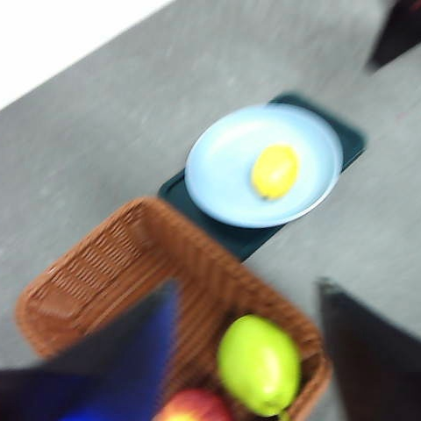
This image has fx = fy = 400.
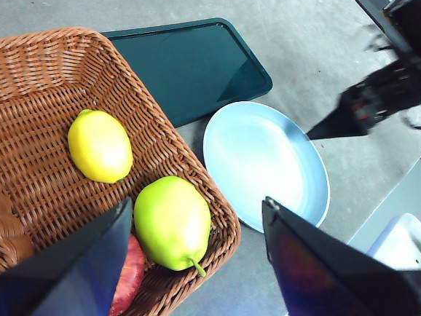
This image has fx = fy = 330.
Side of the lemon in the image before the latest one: right.
